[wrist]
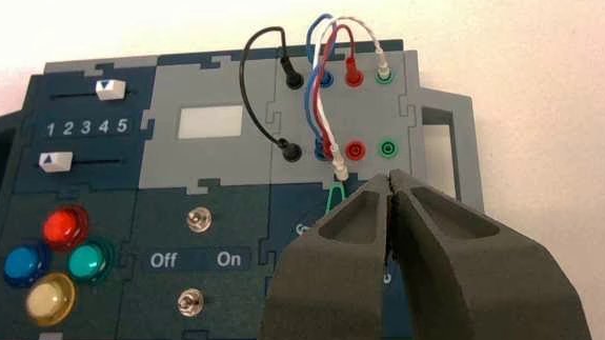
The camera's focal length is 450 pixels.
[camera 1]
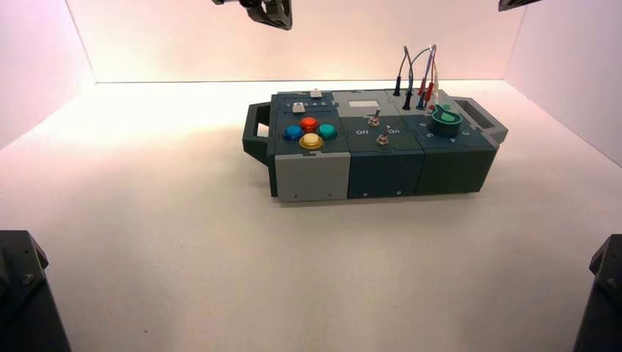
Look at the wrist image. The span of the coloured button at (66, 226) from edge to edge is 29 mm.
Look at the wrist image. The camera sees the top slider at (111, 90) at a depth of 337 mm.
